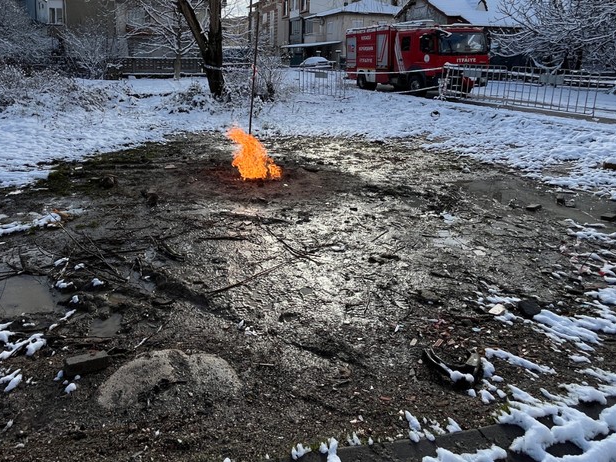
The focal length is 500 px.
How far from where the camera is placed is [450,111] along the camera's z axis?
54.7 feet

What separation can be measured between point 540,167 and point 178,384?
917 centimetres

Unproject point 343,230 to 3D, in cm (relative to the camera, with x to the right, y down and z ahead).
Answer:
(45, -1, 650)

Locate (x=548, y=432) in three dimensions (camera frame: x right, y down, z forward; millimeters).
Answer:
(1399, 1178, 3043)

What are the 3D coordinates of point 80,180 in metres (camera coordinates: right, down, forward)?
(-4.05, -0.90, 8.66)

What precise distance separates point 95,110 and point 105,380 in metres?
14.7

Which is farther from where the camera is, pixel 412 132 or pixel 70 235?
pixel 412 132

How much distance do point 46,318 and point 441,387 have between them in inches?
126

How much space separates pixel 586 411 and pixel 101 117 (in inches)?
589

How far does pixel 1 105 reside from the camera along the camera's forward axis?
48.6 feet

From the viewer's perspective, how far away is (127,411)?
3.04 m

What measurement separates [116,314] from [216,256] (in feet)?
4.98

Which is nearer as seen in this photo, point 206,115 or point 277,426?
point 277,426

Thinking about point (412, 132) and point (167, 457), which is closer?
point (167, 457)

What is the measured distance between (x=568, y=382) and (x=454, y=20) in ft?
136

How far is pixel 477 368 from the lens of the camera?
3.64m

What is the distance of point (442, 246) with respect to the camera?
6.08 m

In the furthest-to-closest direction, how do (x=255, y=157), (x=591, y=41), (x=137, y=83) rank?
(x=137, y=83) > (x=591, y=41) > (x=255, y=157)

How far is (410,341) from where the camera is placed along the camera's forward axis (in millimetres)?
4012

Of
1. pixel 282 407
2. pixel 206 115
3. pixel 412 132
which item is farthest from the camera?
pixel 206 115

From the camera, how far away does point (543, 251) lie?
19.7 ft

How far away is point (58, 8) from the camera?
1542 inches

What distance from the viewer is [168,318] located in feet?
13.8
